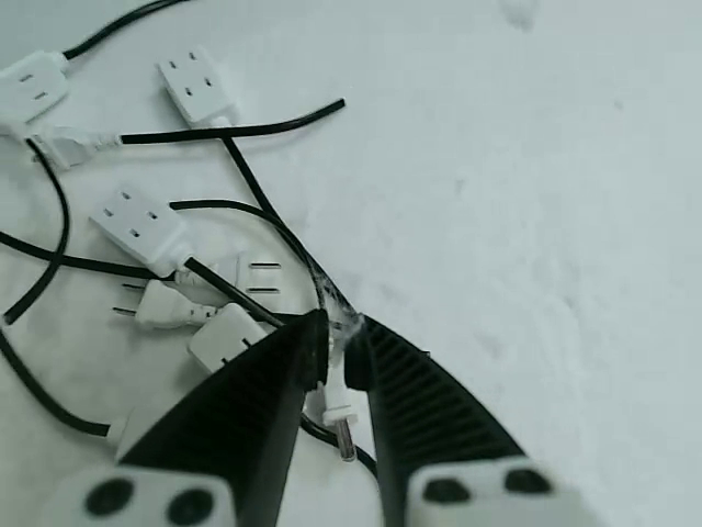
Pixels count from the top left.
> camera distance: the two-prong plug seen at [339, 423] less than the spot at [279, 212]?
yep
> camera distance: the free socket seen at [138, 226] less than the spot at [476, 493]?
nope
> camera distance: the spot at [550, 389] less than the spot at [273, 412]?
nope
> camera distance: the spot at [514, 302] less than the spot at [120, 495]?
nope
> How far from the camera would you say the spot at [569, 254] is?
The depth is 250 millimetres.
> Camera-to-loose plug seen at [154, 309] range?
Roughly 232 millimetres.
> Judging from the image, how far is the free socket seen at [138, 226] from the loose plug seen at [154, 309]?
40 millimetres
